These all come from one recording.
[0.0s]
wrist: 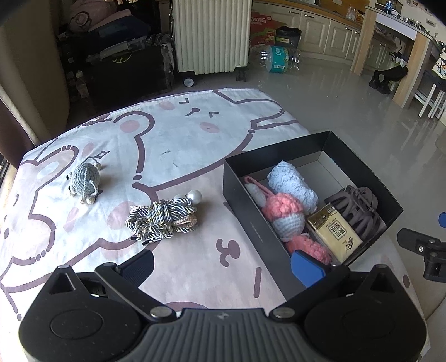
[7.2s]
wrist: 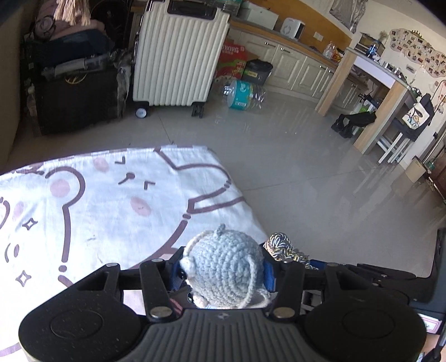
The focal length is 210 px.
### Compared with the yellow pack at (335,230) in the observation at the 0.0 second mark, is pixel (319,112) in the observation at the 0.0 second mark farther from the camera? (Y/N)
Y

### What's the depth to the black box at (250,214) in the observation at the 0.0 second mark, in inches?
8.9 inches

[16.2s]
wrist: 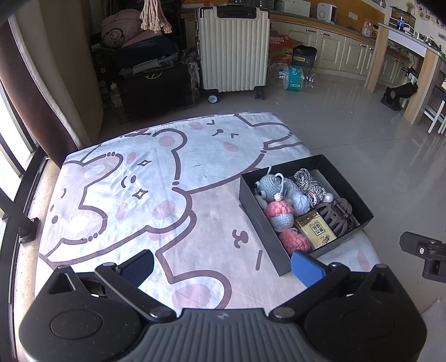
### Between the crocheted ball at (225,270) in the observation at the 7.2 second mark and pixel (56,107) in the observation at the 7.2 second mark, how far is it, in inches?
32.9 inches

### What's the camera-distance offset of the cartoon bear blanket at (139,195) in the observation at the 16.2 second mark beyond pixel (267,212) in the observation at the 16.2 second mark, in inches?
3.5 inches

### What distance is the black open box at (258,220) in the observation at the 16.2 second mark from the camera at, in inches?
13.3 inches

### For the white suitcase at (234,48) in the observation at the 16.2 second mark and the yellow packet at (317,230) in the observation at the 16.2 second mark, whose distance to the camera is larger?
The white suitcase

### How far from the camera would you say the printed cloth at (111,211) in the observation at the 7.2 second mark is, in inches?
12.5 inches

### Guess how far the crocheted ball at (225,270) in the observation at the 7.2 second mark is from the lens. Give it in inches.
4.4 inches

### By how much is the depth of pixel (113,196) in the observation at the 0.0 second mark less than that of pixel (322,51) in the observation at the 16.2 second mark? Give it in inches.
38.7 inches

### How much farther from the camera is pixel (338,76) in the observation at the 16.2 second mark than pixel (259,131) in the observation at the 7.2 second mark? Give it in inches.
18.5 inches

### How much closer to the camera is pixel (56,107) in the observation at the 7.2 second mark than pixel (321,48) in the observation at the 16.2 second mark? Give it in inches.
29.0 inches

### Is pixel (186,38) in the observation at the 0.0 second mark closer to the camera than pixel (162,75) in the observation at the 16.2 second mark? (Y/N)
Y

